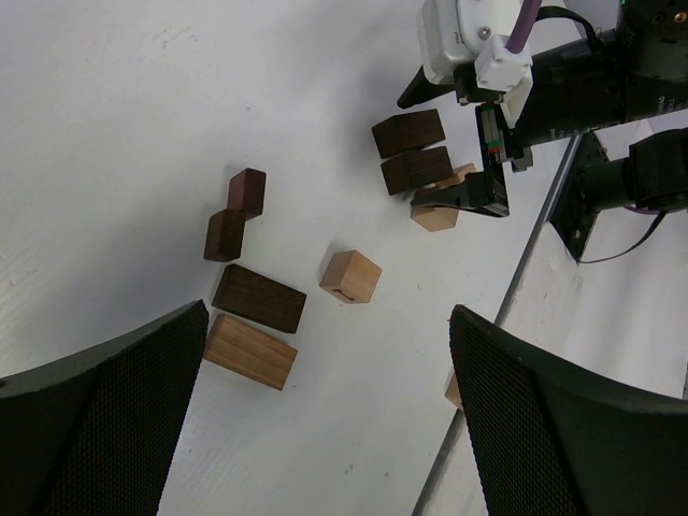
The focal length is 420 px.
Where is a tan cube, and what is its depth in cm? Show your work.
Pixel: (352, 276)
Edges: (328, 265), (374, 288)
Span in pixels = sqrt((374 - 328)**2 + (288 - 265)**2) = 51 px
Physical span ~ 4.0 cm
Depth = focal length * physical span / span in pixels = 420 * 4.0 / 51 = 32.9 cm
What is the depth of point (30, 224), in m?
0.224
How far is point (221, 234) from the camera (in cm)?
25.7
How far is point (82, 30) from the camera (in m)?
0.247
